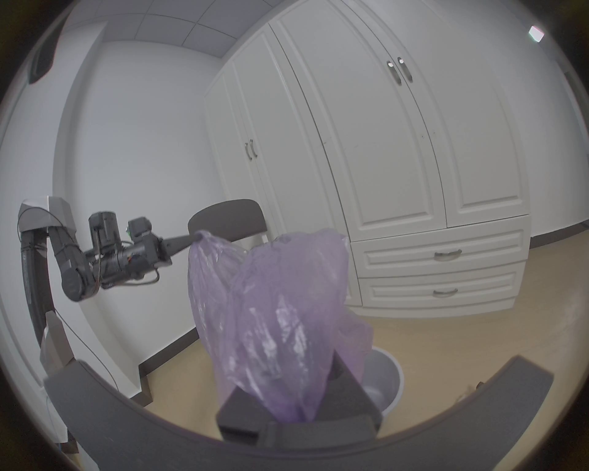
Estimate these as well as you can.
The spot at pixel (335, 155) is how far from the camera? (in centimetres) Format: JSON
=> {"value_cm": 59.8}
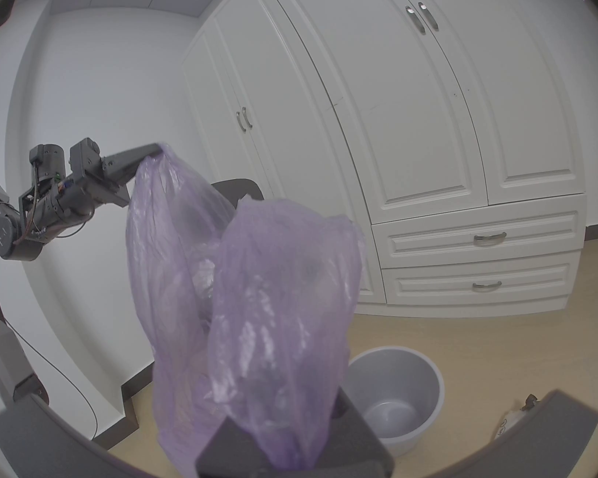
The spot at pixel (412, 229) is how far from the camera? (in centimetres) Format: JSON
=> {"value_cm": 59.5}
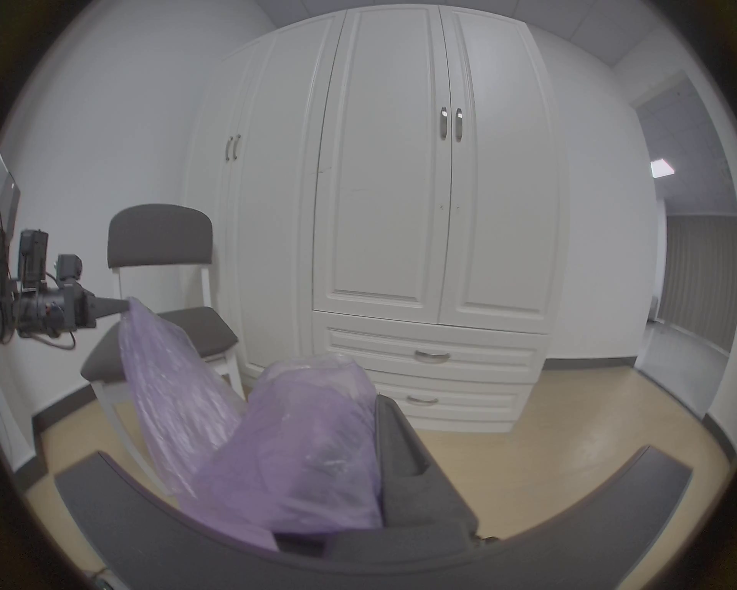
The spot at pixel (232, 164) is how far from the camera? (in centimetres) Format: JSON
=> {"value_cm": 59.5}
